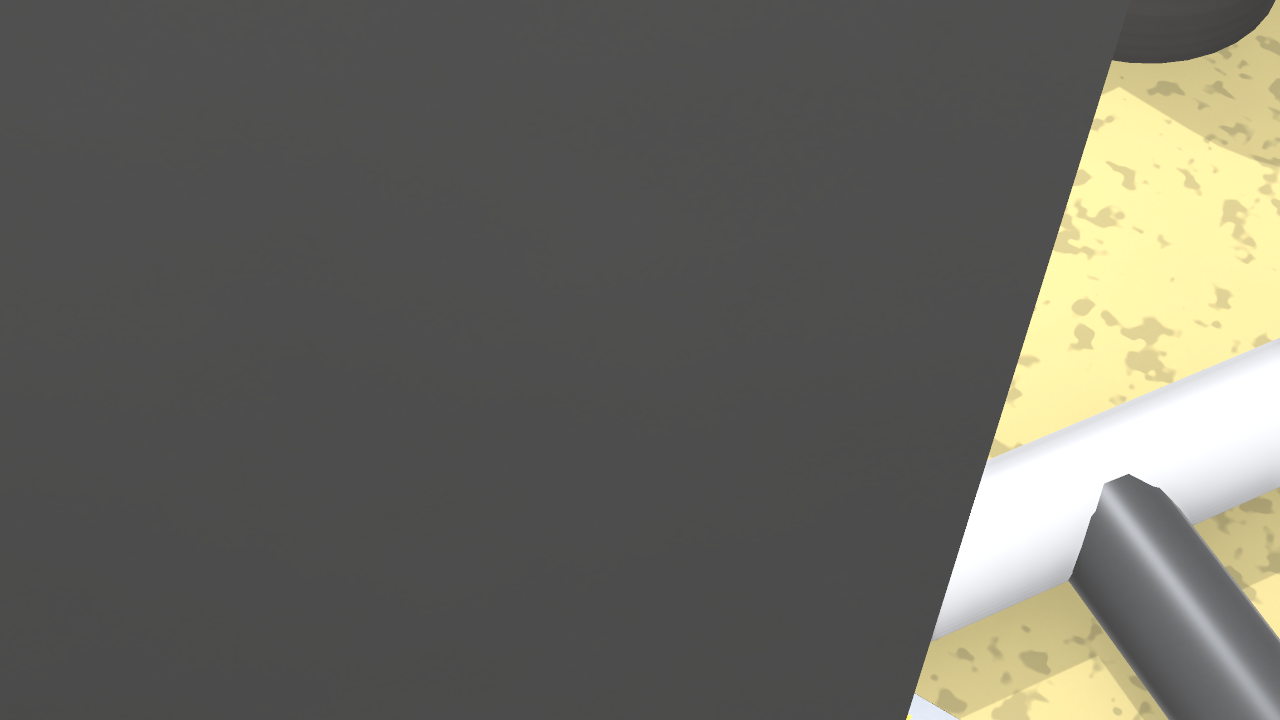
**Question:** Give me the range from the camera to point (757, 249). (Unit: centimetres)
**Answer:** 22.5 cm, roughly.

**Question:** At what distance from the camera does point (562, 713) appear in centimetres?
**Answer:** It's 29.3 cm away.

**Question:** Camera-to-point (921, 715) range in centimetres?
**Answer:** Its depth is about 45.7 cm.

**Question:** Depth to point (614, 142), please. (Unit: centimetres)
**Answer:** Around 21.3 cm.

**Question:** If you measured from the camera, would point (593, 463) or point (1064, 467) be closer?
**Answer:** Point (593, 463).

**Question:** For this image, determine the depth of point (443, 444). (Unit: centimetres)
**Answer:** Point (443, 444) sits about 24.8 cm away.

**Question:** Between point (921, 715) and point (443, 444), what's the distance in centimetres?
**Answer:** Approximately 22.8 cm.

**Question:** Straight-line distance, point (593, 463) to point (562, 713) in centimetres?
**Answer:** About 5.2 cm apart.

